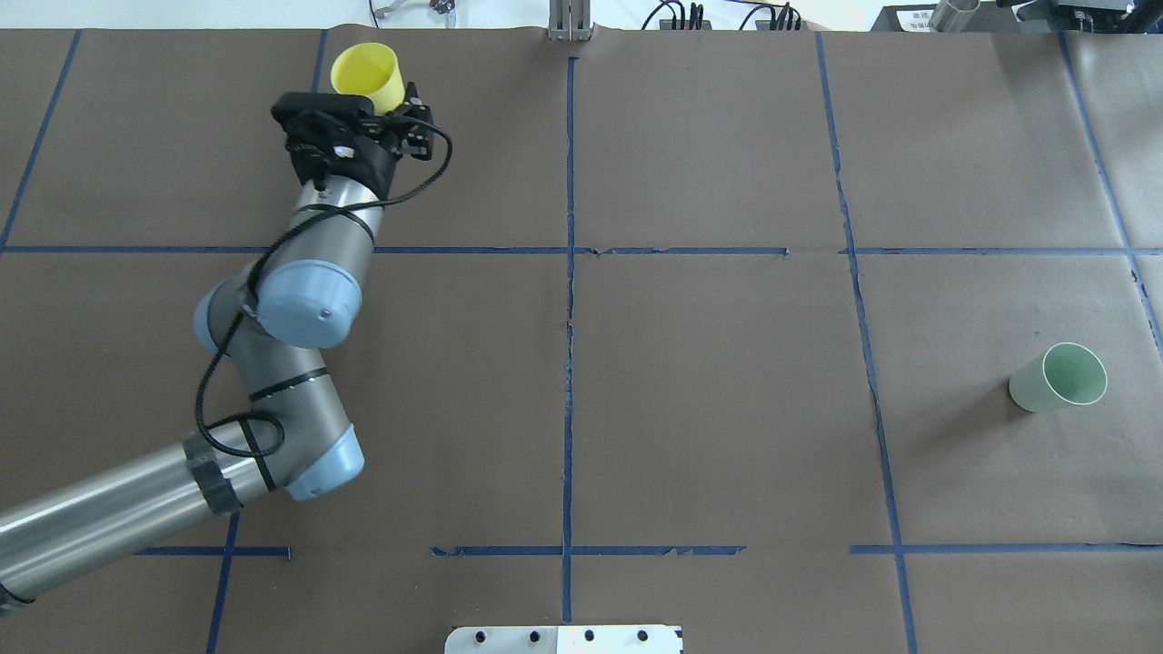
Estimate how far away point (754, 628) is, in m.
0.73
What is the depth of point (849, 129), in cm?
97.6
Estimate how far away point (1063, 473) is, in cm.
79.4
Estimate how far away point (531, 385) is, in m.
0.83
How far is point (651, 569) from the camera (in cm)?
74.8
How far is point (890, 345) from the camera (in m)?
0.85
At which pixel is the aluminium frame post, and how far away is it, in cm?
(569, 20), 99.2 cm
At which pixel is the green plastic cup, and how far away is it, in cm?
(1067, 374), 80.4 cm
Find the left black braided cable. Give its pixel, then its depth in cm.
(243, 312), 57.7 cm
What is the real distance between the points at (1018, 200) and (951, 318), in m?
0.23
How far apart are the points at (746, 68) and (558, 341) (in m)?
0.55
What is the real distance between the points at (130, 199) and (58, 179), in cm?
11.5
